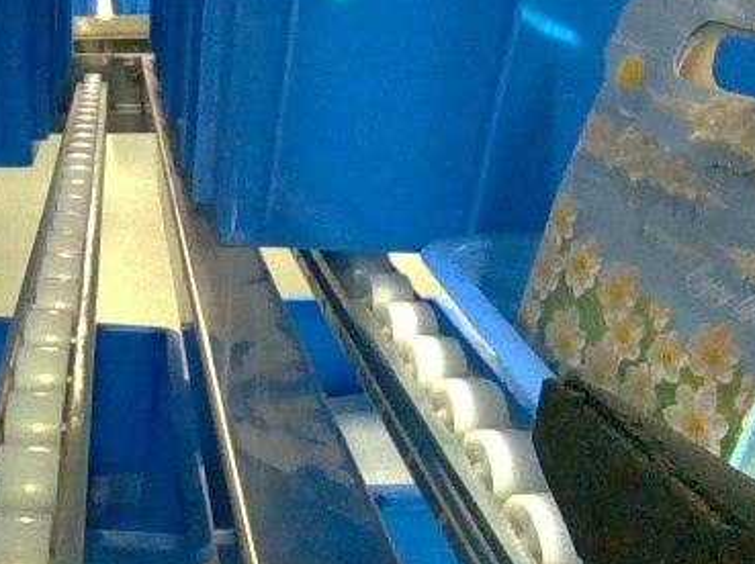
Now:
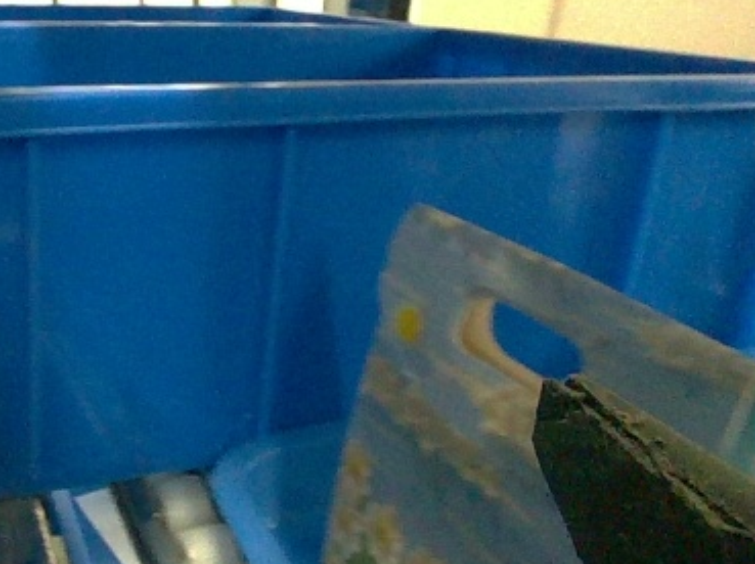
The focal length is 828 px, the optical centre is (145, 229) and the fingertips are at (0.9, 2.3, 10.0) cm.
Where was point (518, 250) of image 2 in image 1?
out of view
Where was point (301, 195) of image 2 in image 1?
[537, 0]
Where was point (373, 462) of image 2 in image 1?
[579, 208]
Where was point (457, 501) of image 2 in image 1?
[658, 213]
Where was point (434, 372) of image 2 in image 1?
[650, 105]
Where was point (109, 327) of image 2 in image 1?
[349, 99]
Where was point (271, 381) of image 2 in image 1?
[487, 177]
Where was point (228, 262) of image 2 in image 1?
[461, 55]
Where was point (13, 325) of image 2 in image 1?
[267, 84]
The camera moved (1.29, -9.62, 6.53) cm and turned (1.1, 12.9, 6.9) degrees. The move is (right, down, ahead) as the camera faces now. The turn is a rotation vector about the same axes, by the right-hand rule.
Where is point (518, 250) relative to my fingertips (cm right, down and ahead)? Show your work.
Same point in image 1: out of view, so can't triangulate
Estimated depth ≈ 22.9 cm
Right of the camera = (x − centre x) × depth / focal length = (518 − 145) × 22.9 / 828 = 10.3 cm
Down from the camera = (y − centre y) × depth / focal length = (250 − 229) × 22.9 / 828 = 0.6 cm
Offset = (right, down, depth) − fingertips = (10.3, 0.6, 22.9) − (0.9, 2.3, 10.0) = (9.4, -1.7, 12.9) cm
Between the fingers? no
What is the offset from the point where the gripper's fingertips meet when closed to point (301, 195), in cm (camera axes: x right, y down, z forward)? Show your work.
Same point in image 1: (537, 0)
Lens distortion: small
With the camera's turn undone = (537, 0) rotated by (-1.1, -12.9, -6.9) degrees = (300, 1)
Disparity in y = 1 − 195 = -194 px
Pixels from centre = 1 − 229 = -228 px
Depth = (focal length × move down − pixels from centre × move ahead) / disparity = (828 × (-9.62) − (-228) × 6.53) / (-194) = (-7965.36 − (-1488.84)) / (-194) = -6476.52 / (-194) = 33.4 cm
Right of the camera = (x − centre x) × depth / focal length = (301 − 145) × 33.4 / 828 = 6.3 cm
Down from the camera = (y − centre y) × depth / focal length = (195 − 229) × 33.4 / 828 = -1.4 cm
Offset = (right, down, depth) − fingertips = (6.3, -1.4, 33.4) − (0.9, 2.3, 10.0) = (5.4, -3.7, 23.4) cm
Between the fingers? no
